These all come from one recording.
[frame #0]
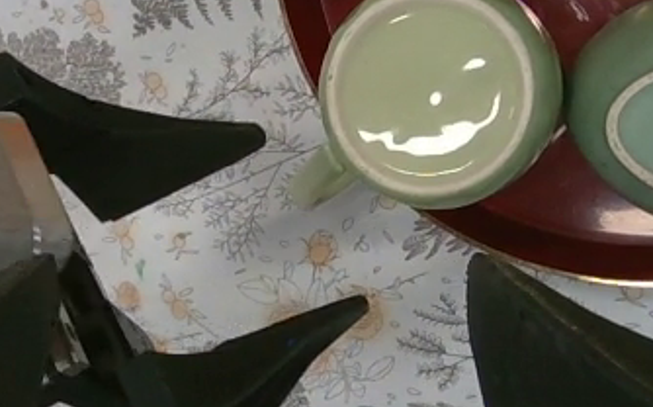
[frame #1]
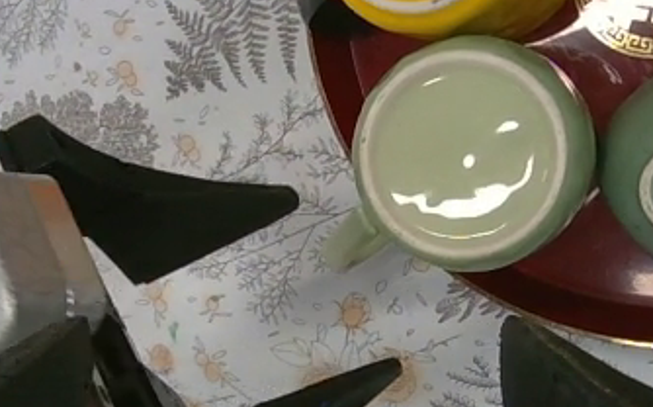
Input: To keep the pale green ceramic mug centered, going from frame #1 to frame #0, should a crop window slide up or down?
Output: up
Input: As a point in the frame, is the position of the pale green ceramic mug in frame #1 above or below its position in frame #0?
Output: below
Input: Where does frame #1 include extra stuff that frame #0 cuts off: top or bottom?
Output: top
